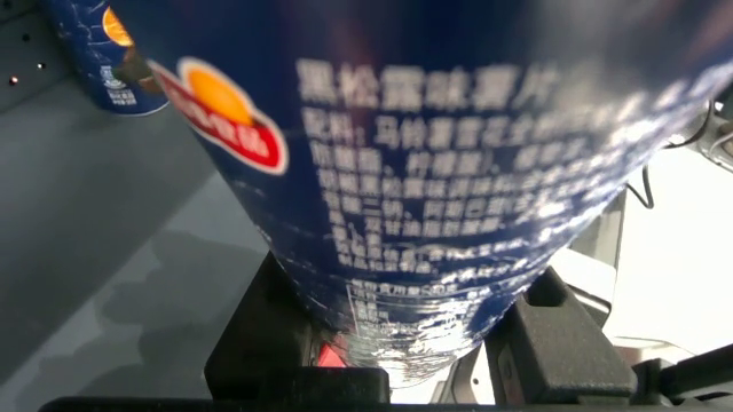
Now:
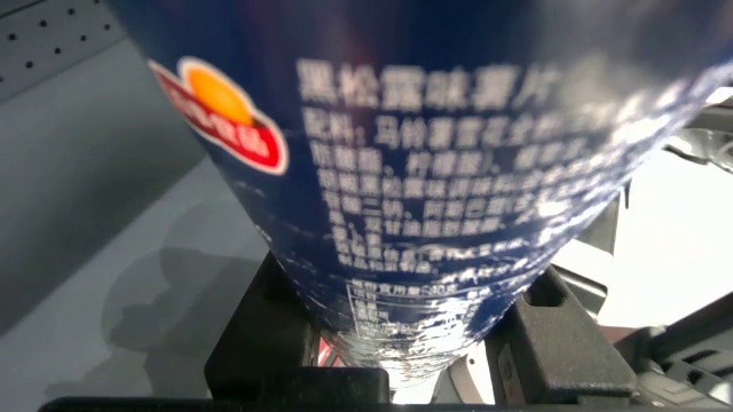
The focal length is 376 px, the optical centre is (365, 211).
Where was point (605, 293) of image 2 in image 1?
[609, 309]
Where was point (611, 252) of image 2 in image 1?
[615, 265]
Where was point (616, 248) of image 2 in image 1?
[621, 261]
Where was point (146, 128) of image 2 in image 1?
[122, 163]
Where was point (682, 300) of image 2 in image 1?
[684, 310]
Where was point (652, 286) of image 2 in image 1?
[655, 297]
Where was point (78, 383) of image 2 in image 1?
out of view
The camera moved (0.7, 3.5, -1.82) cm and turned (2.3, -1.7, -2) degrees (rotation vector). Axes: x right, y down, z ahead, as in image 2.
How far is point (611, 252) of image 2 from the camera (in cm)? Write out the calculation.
In image 1: (615, 265)
Lens distortion: small
Corrected for the turn = (615, 265) rotated by (-2.3, 1.7, 2) degrees = (631, 291)
Disparity in y = 291 - 252 = 39 px
Pixels from centre = 291 - 211 = 80 px
Depth = (focal length · move down - pixels from centre · move ahead) / disparity = (376 · 3.5 - 80 · (-1.82)) / 39 = (1316 - (-145.6)) / 39 = 1461.6 / 39 = 37.5 cm
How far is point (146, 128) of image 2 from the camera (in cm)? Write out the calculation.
In image 1: (122, 163)
Lens distortion: small
Corrected for the turn = (122, 163) rotated by (-2.3, 1.7, 2) degrees = (140, 171)
Disparity in y = 171 - 128 = 43 px
Pixels from centre = 171 - 211 = -40 px
Depth = (focal length · move down - pixels from centre · move ahead) / disparity = (376 · 3.5 - (-40) · (-1.82)) / 43 = (1316 - 72.8) / 43 = 1243.2 / 43 = 28.9 cm
